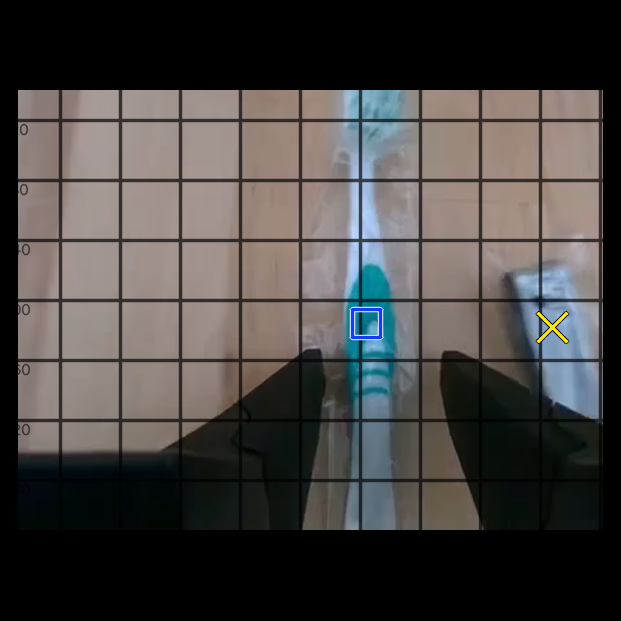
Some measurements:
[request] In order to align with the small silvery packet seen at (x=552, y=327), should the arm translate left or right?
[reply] Pretty sure it's right.
